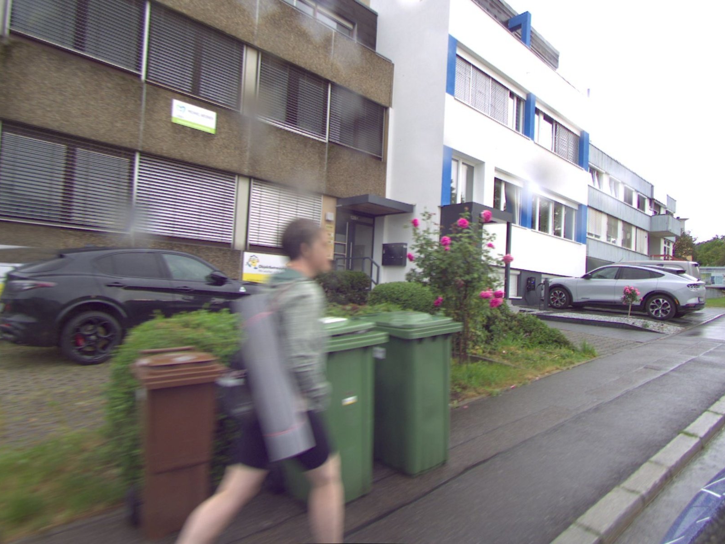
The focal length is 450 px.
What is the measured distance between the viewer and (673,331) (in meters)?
10.9

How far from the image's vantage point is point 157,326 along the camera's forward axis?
22.4 ft

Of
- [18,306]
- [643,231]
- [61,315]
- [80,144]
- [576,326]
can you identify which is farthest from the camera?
[643,231]

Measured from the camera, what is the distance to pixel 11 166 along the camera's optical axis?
8.12 metres

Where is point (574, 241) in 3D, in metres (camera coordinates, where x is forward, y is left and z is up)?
(19.20, -9.00, 1.25)

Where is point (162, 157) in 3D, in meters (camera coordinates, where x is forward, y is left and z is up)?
(9.86, 4.43, 2.44)

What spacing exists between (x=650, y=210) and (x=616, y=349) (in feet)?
119

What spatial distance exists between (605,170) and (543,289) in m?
19.9

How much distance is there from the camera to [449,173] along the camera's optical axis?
43.3 feet

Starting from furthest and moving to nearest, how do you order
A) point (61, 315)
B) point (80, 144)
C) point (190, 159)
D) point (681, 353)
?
point (190, 159)
point (80, 144)
point (681, 353)
point (61, 315)

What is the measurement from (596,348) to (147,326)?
7.23m

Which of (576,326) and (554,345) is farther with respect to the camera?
(576,326)

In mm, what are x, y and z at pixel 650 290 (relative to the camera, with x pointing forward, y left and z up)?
(13495, -8531, -517)

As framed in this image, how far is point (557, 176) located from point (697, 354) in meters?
11.6

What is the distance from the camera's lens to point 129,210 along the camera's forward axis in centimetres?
944

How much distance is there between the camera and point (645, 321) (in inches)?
450

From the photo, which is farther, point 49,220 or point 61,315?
point 49,220

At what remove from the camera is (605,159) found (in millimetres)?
30921

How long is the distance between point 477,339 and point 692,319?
9.64 metres

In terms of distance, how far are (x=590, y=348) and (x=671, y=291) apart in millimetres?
7508

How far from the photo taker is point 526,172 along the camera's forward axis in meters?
16.3

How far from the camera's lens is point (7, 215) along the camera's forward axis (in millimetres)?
8067
